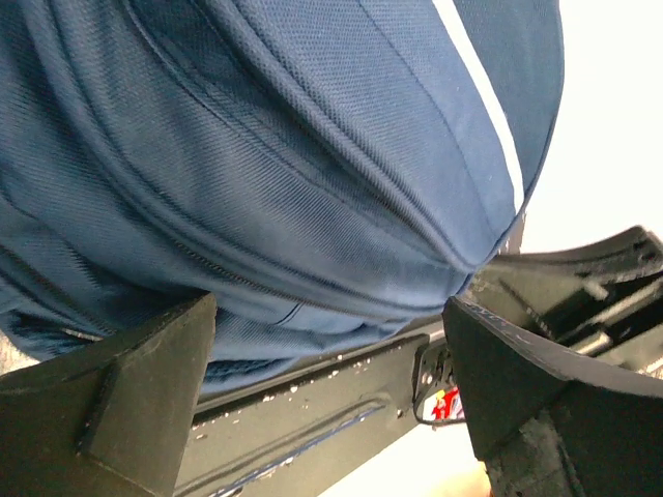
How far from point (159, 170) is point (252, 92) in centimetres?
3.2

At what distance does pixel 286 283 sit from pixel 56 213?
0.228ft

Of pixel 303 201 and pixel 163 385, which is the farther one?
pixel 303 201

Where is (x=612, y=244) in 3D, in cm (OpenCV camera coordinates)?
(17.2, -0.5, 24.6)

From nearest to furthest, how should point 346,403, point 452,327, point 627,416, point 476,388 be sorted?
point 627,416 < point 476,388 < point 452,327 < point 346,403

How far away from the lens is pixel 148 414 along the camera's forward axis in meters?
0.096

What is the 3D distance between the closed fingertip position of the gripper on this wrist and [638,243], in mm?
202

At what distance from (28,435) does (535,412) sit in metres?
0.089

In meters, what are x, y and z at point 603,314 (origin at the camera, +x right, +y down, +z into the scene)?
(0.156, 0.036, 0.231)

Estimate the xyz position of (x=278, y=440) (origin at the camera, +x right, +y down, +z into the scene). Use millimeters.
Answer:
(-44, 151, 322)

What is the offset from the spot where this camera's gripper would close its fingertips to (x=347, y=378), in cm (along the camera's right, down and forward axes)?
(1.6, 9.9, 23.0)

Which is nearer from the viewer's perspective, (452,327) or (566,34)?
(452,327)

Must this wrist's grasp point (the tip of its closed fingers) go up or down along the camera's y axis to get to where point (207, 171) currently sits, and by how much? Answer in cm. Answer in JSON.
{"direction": "up", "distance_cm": 4.1}

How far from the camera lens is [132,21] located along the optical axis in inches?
3.44

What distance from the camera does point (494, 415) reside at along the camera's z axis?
0.102 metres

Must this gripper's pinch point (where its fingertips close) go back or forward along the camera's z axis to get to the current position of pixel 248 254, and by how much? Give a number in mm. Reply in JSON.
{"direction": "back", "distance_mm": 24}

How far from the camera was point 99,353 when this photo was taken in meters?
0.087

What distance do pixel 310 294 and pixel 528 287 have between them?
0.554 feet

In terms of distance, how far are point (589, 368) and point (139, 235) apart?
0.380 ft

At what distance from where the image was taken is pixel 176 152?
0.339ft

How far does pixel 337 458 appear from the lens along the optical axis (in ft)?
1.258

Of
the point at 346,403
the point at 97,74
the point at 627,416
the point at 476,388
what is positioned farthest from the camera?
the point at 346,403

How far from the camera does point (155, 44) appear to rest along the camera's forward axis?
9.1cm

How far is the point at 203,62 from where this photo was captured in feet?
0.310

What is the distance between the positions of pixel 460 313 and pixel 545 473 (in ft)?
0.182

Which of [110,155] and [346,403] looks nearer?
[110,155]

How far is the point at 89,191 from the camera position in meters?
0.104
